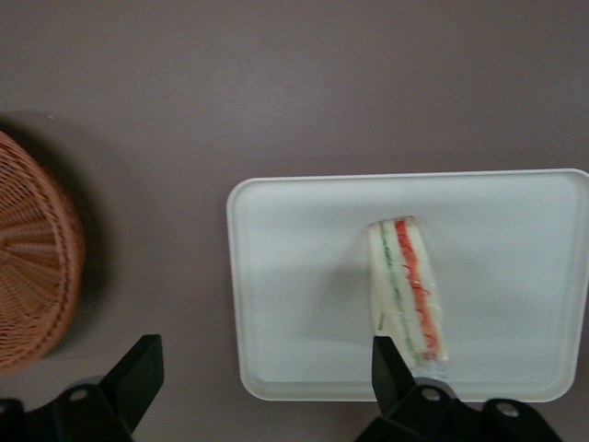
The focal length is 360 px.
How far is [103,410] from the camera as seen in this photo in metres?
0.097

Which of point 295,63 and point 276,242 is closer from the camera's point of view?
point 295,63

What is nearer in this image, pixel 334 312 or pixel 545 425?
pixel 545 425

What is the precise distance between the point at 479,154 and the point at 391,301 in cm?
17.3

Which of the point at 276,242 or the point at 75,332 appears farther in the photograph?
the point at 75,332

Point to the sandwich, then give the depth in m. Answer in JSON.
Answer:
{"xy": [409, 290], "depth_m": 0.334}

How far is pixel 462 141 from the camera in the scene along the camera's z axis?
14.04 inches

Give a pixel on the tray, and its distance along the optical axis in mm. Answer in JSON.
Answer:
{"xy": [304, 239], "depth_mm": 390}

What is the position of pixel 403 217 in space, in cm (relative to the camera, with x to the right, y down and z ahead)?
(11.2, -0.8, 37.4)

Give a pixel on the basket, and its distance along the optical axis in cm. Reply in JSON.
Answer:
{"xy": [32, 267], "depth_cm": 40.5}

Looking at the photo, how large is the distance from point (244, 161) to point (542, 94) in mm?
300

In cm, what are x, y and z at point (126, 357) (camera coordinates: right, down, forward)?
(-6.0, 4.7, 12.5)

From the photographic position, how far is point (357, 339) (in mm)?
412

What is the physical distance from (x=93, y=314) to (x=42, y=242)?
0.331 feet

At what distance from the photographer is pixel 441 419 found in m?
0.093

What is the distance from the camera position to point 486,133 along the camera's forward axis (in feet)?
1.160

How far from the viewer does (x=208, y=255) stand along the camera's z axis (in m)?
0.402

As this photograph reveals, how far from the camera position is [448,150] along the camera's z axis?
1.180 feet

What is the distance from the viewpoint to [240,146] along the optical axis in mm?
373

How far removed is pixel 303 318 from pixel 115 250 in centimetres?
22.9
